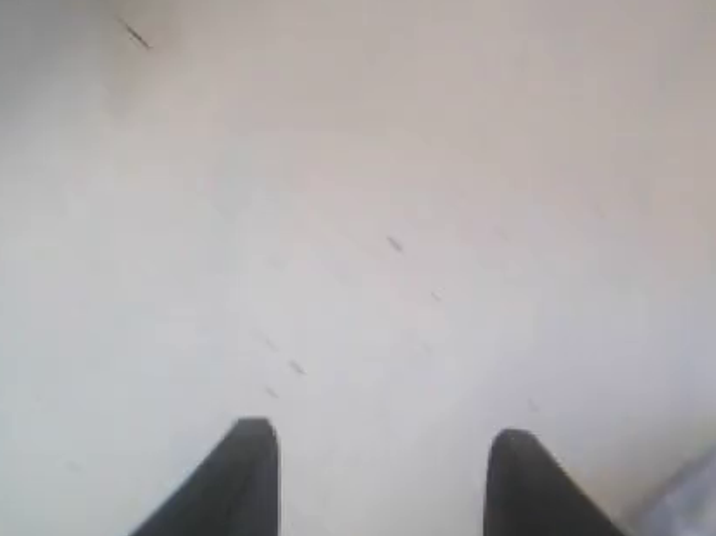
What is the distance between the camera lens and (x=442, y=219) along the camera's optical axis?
0.238 m

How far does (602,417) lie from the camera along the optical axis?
22.3 centimetres

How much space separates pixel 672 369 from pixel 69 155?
6.75 inches

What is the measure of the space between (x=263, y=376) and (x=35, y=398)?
0.172 ft

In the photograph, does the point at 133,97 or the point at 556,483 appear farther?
the point at 133,97

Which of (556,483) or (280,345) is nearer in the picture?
(556,483)

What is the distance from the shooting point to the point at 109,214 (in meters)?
0.221

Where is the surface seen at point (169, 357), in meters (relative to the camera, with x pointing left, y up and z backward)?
(0.046, -0.022, -0.210)

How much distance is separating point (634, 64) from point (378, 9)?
0.274ft

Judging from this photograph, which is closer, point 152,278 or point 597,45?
point 152,278

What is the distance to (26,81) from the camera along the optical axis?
0.231m

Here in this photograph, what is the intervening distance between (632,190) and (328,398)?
11.3cm

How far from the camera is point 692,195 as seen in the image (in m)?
0.256

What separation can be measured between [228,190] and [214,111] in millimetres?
25

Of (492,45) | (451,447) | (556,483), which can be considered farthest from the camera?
(492,45)

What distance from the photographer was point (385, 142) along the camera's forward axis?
24.4cm

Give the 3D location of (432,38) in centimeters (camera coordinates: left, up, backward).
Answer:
(-2.3, 7.0, -25.9)

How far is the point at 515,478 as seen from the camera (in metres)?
0.101

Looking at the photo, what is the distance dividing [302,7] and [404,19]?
31 mm

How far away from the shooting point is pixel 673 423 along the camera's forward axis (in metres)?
0.226

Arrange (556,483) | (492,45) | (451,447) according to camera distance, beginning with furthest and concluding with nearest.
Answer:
(492,45)
(451,447)
(556,483)

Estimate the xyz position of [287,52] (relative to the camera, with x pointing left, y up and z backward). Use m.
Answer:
(0.021, 0.063, -0.248)

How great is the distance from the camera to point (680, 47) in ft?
0.904
